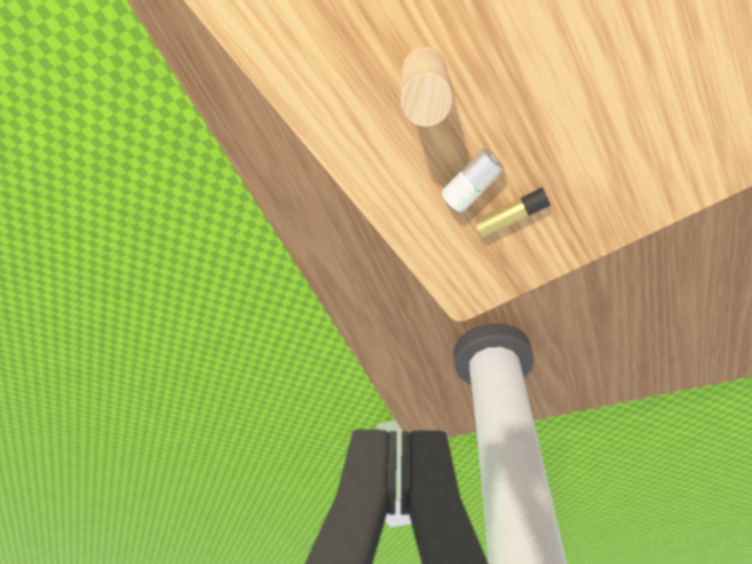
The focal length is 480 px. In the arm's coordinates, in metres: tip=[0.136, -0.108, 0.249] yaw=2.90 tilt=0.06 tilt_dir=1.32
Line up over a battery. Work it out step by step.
Battery: pixel (473, 180)
Going straight down, the gripper lands at: (405, 98)
Offset right in the image ≈ 0.057 m
Offset up in the image ≈ -0.078 m
Image right, in the arm's axes = (cos(yaw), sin(yaw)) = (cos(2.90), sin(2.90)) = (-0.971, 0.239)
Image up, in the arm's axes = (-sin(yaw), cos(yaw)) = (-0.239, -0.971)
Move = offset right * image right + offset up * image up = 0.057 * (-0.971, 0.239) + (-0.078) * (-0.239, -0.971) = (-0.037, 0.089) m
New position = tip + move = (0.136, -0.108) + (-0.037, 0.089) = (0.099, -0.019) m
Length of the move = sqrt((-0.037)^2 + 0.089^2) = 0.096 m
Lined up already (within 0.02 m)? 0.096 >= 0.02, so no
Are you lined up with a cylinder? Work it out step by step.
Cylinder: pixel (426, 87)
Going straight down, the gripper lands at: (405, 98)
Offset right in the image ≈ 0.013 m
Offset up in the image ≈ 0.007 m
Image right, in the arm's axes = (cos(yaw), sin(yaw)) = (cos(2.90), sin(2.90)) = (-0.971, 0.239)
Image up, in the arm's axes = (-sin(yaw), cos(yaw)) = (-0.239, -0.971)
Move = offset right * image right + offset up * image up = 0.013 * (-0.971, 0.239) + 0.007 * (-0.239, -0.971) = (-0.014, -0.004) m
New position = tip + move = (0.136, -0.108) + (-0.014, -0.004) = (0.122, -0.112) m
Length of the move = sqrt((-0.014)^2 + (-0.004)^2) = 0.015 m
Lined up (within 0.02 m)? 0.015 < 0.02, so yes
